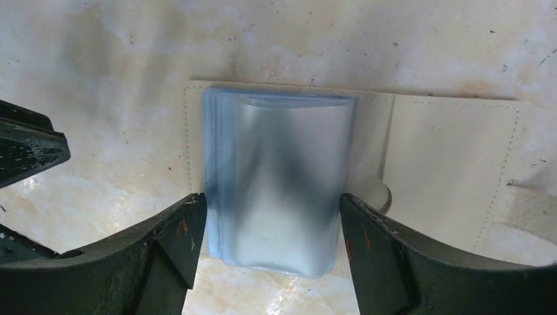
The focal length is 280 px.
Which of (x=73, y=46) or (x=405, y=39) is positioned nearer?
(x=405, y=39)

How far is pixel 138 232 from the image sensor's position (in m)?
0.090

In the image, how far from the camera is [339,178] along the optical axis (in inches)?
5.37

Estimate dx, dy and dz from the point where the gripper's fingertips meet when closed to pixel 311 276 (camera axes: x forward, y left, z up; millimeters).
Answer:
(0, -21, -41)

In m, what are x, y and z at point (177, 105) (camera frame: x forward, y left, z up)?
(0.148, 0.053, 0.028)

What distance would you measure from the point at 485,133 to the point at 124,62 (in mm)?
180

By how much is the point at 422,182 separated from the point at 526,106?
0.180ft

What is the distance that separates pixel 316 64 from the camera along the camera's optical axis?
0.132m

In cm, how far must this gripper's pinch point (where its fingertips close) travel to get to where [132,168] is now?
8.3

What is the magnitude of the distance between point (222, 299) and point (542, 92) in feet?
0.674

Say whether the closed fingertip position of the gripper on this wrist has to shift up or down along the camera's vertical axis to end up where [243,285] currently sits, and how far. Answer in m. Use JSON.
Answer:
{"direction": "down", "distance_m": 0.059}

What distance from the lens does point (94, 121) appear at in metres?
0.157

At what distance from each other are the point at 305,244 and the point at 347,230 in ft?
0.076

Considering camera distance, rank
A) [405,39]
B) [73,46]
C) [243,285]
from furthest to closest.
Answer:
[243,285] → [73,46] → [405,39]

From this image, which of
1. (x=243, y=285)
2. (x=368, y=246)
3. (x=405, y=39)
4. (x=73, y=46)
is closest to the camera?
(x=368, y=246)

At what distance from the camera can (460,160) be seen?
0.452ft

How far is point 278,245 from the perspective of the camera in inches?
5.59

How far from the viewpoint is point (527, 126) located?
0.423 feet

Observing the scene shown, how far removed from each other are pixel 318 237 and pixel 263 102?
0.071 m

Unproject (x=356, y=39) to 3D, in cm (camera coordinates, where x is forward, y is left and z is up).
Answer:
(12.7, -3.5, 5.4)

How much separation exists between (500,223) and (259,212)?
0.408 ft

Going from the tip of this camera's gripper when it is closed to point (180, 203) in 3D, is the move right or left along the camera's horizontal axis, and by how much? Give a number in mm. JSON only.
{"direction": "left", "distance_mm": 38}

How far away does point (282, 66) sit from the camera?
0.442ft

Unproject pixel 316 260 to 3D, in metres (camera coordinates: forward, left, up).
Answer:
(0.146, -0.020, -0.052)

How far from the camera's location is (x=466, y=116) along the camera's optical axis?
0.131 meters

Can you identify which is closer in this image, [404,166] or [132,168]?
[404,166]

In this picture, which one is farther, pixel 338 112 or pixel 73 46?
pixel 73 46
